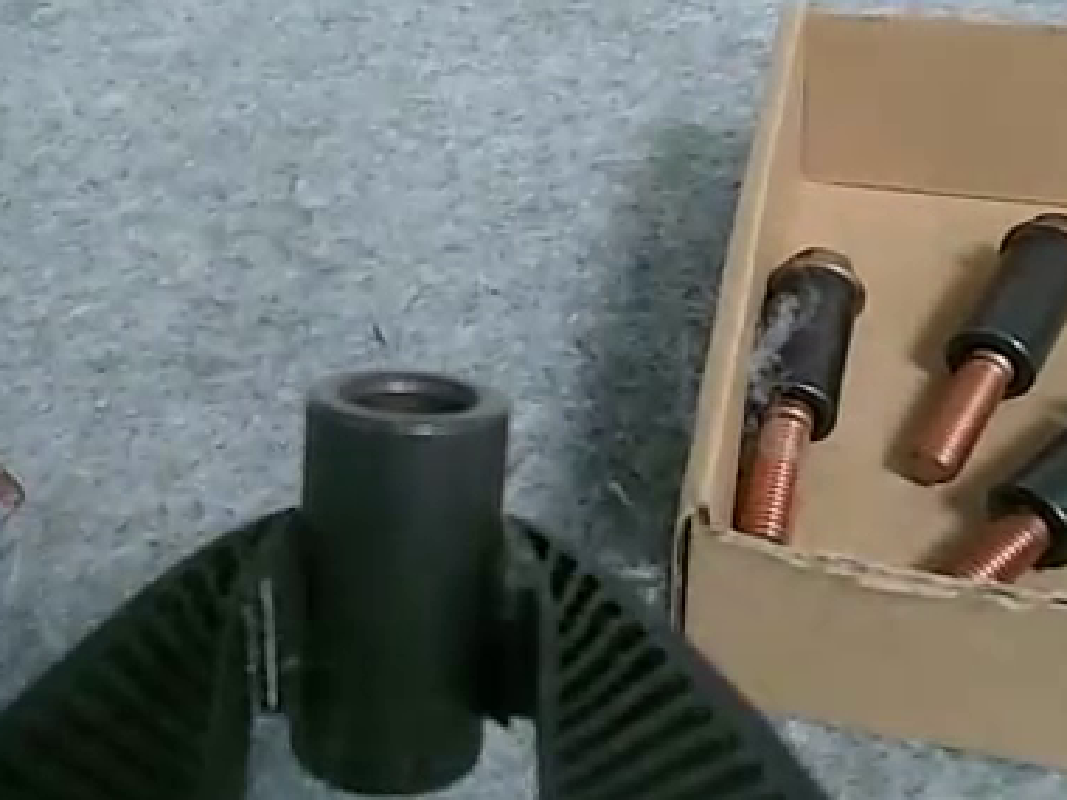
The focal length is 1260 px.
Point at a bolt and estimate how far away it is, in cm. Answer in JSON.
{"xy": [1043, 270], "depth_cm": 26.5}
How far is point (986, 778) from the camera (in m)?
0.20
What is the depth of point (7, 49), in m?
0.40
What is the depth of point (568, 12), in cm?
39.3
